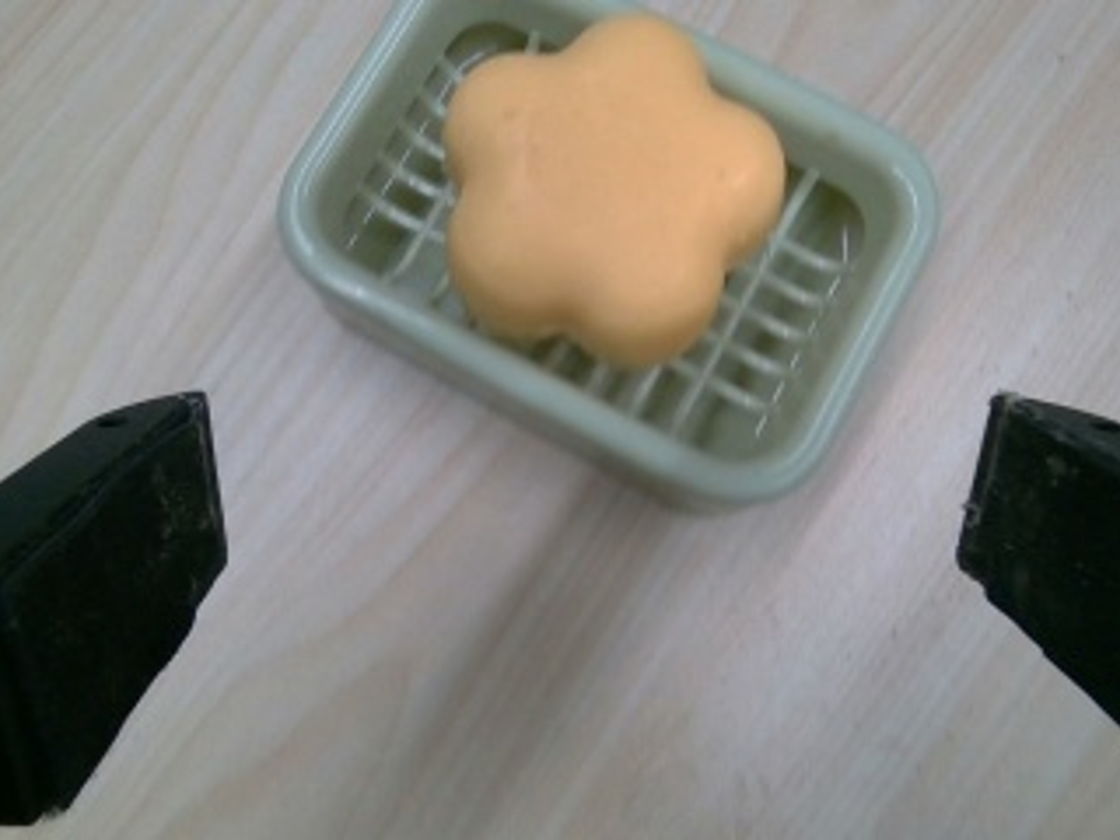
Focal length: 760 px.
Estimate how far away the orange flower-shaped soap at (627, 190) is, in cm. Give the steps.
Actual span: about 6.0 cm
Opposite edges: (461, 195), (783, 186)
Span in pixels = sqrt((783 - 461)^2 + (195 - 186)^2) = 322 px
Depth = focal length * actual span / span in pixels = 760 * 6.0 / 322 = 14.2 cm
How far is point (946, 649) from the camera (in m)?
0.168
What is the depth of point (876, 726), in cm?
16.6
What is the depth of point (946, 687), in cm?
16.7
